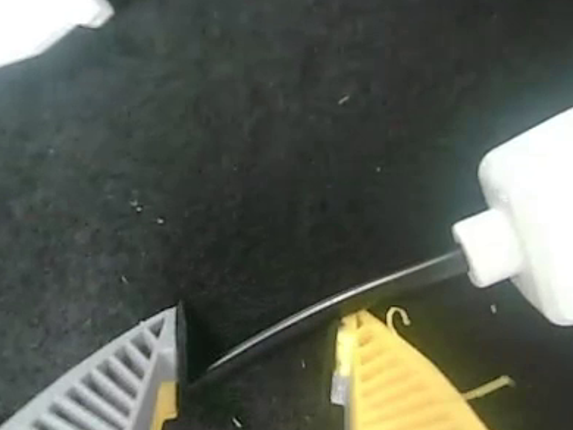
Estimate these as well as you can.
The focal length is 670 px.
Operator: Let me know the depth of the spot at 315,106. A rough figure will do.
Robot: 0.11 meters.
Operator: Give me the range from the camera to the spot at 475,166. A rough figure will do.
Robot: 0.11 meters.
Operator: Tell me the distance from the viewpoint to the spot at 422,206. A rough figure will do.
Robot: 0.11 meters.
Operator: I want to know how far the spot at 19,344 is from the camera. A rough figure will do.
Robot: 0.11 meters.
Operator: Depth to the spot at 257,75, please. A rough figure will do.
Robot: 0.11 meters.
